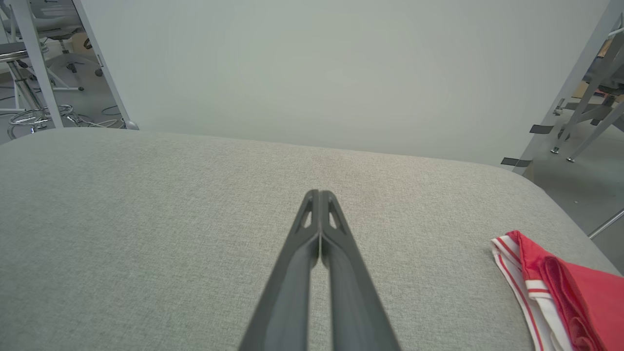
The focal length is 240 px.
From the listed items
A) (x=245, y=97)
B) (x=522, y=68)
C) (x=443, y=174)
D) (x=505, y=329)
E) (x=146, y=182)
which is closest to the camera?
(x=505, y=329)

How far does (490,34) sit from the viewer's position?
1.507 feet

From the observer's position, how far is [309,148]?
465mm

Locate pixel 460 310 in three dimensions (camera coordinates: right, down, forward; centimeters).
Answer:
(14.0, 12.6, 21.8)

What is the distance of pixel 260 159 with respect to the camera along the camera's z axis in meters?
0.413

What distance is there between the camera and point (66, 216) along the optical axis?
11.35 inches

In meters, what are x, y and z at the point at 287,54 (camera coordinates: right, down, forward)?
(-0.056, -0.292, 0.573)

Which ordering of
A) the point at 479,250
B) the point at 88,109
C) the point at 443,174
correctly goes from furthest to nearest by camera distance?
the point at 88,109 > the point at 443,174 > the point at 479,250

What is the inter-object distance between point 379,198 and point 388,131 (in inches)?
13.67

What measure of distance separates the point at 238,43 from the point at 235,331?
0.608 m

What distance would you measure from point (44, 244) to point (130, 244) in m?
0.105

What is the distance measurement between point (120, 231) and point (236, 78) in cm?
49.2

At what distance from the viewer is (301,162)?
41.0cm

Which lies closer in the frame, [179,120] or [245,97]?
[245,97]

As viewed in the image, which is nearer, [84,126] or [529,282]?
[529,282]

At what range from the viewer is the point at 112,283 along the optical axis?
225 mm

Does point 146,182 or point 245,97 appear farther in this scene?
point 245,97

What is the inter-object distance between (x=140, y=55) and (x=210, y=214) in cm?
64.3

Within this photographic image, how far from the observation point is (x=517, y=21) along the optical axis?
1.431 ft

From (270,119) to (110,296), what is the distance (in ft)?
1.809

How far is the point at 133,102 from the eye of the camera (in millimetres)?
768

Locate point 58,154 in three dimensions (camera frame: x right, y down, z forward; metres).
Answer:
(-0.456, -0.037, 0.411)

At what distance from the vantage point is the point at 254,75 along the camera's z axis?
624 millimetres
